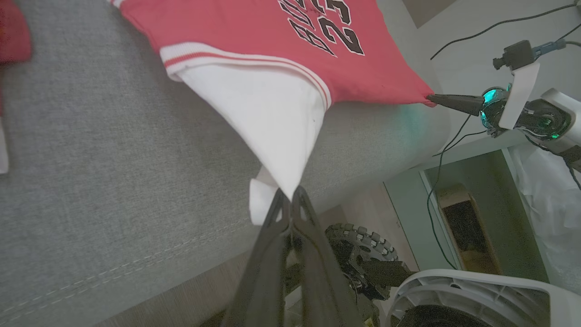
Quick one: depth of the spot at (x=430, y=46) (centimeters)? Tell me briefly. The distance between the lens and the spot at (x=430, y=46) is 87.8 cm.
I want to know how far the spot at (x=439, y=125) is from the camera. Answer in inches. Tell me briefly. In camera coordinates, the spot at (x=439, y=125) has a depth of 20.8 in.
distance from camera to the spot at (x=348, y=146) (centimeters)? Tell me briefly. Along the camera's viewing axis, the spot at (x=348, y=146) is 29.2 cm out.
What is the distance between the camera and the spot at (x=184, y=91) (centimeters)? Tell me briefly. The range from the camera to the spot at (x=184, y=91) is 17.1 cm.
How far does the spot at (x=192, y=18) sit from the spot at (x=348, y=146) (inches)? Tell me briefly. Measured in 3D, the distance from the spot at (x=348, y=146) to the spot at (x=192, y=18) is 8.4 in.
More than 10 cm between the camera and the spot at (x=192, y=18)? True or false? true
